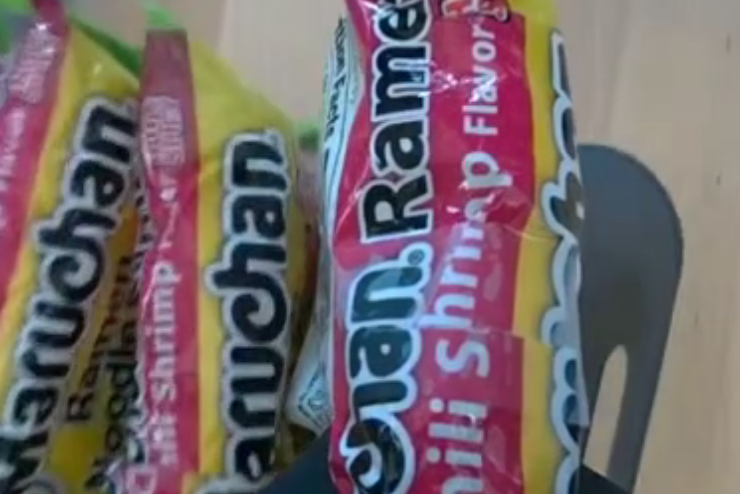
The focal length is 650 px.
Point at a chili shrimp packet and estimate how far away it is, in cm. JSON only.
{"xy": [223, 263], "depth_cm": 11.4}
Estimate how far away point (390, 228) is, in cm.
7.5
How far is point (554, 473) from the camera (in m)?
0.069
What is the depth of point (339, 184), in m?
0.080
